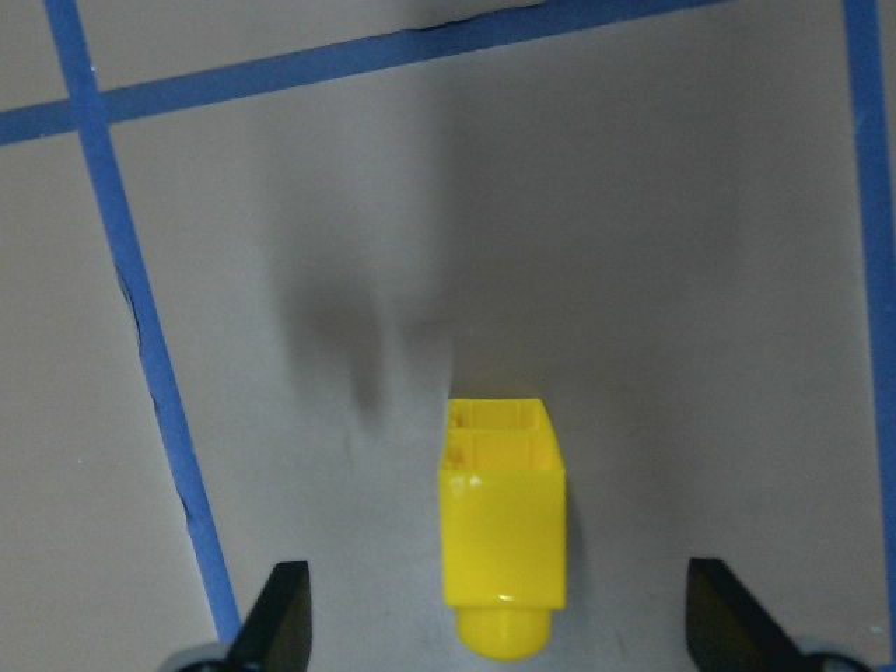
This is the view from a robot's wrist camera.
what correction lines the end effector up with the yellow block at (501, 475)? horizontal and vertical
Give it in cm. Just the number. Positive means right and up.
[+0.0, +2.5]
